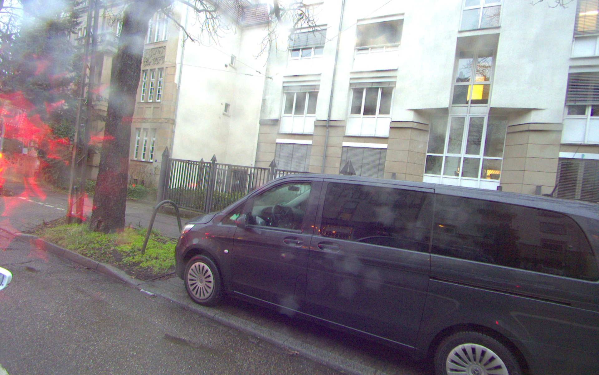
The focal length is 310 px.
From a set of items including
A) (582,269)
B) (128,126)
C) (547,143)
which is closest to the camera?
(582,269)

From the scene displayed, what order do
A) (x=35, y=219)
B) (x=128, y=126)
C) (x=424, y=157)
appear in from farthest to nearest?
(x=424, y=157), (x=35, y=219), (x=128, y=126)

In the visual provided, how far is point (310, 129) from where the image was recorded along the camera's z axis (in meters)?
15.9

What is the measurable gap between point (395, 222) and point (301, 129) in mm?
13640

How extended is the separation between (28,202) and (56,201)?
3.01 ft

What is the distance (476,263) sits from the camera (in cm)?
260

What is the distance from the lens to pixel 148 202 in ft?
55.3

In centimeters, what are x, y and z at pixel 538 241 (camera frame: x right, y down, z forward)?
(191, 35, 247)

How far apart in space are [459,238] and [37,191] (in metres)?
17.7

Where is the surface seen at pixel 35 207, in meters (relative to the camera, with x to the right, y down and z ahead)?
(-8.54, 0.36, 9.92)

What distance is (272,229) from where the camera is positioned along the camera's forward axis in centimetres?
365

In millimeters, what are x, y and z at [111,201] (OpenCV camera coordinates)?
(-3952, 109, 6421)

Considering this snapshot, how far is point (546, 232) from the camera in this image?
2.44 meters

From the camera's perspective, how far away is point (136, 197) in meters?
16.9

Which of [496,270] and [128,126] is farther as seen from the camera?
[128,126]

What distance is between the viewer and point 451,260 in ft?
8.81

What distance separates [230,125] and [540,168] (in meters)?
21.0

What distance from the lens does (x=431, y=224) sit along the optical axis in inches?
111

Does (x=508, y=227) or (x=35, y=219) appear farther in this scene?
(x=35, y=219)

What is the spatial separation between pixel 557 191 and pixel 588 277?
11261 millimetres

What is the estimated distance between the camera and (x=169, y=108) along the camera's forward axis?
20.5 meters

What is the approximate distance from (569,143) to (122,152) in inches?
551
